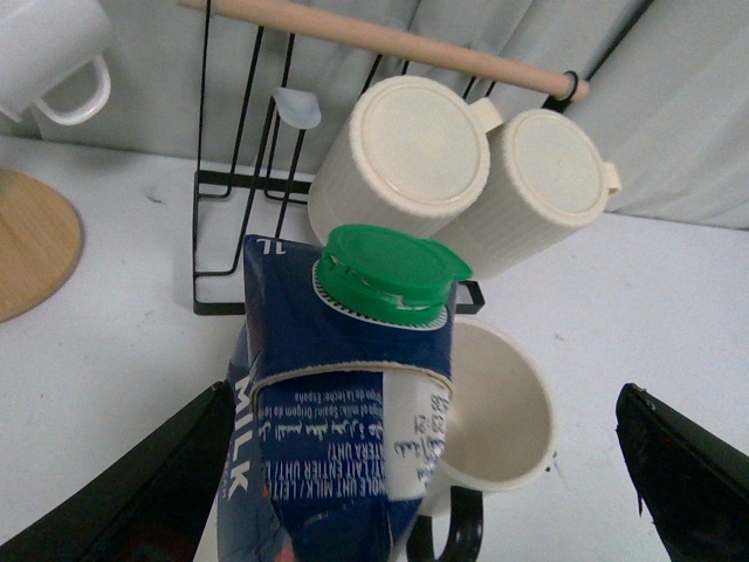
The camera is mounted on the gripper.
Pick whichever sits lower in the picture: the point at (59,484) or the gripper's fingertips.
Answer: The point at (59,484)
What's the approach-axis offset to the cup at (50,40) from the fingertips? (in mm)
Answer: 160 mm
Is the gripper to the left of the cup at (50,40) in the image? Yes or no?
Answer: No
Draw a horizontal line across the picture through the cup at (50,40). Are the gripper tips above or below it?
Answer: Below
